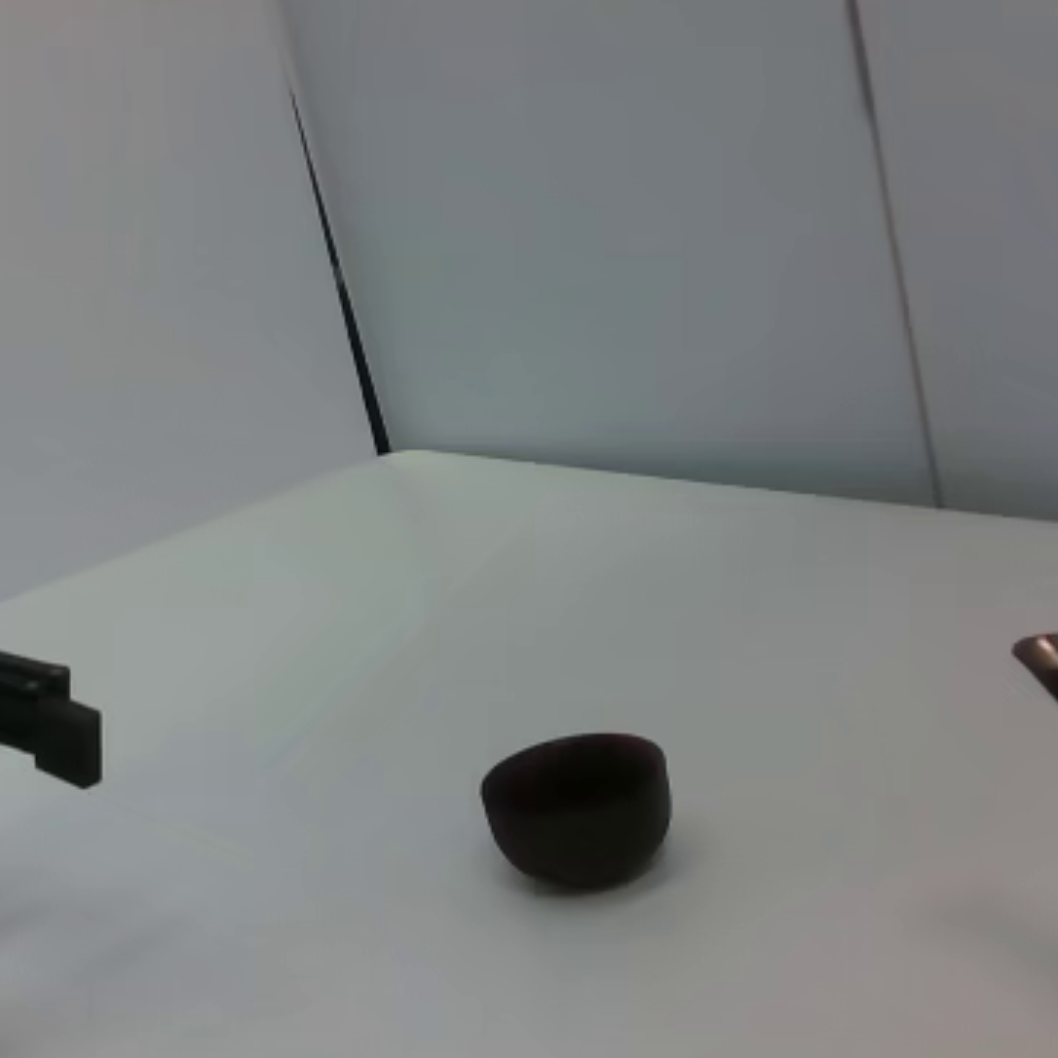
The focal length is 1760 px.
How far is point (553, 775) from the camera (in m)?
0.499
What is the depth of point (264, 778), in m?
0.614
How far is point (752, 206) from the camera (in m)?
0.736
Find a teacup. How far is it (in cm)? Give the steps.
Pixel: (580, 811)
Edges: (491, 829), (670, 799)
Apparent size = √((670 - 491)² + (829 - 799)²) = 181 px
Actual size ≈ 4.8 cm
Depth = focal length × actual size / apparent size = 1760 × 4.8 / 181 = 46.7 cm
